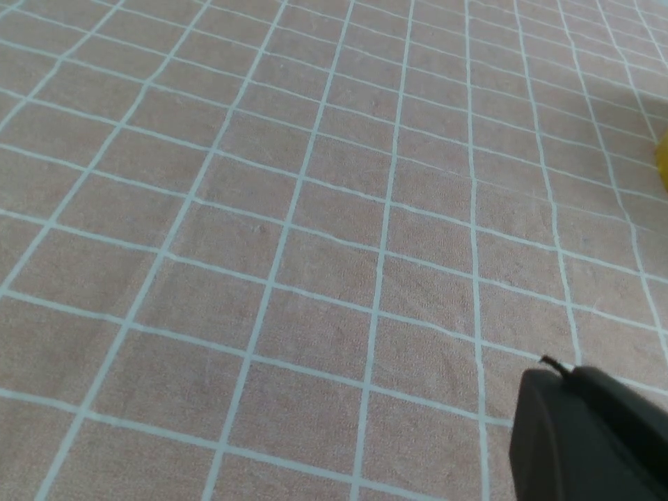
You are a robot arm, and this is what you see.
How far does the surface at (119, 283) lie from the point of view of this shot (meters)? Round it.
0.26 m.
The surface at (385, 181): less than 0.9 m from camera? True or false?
True.
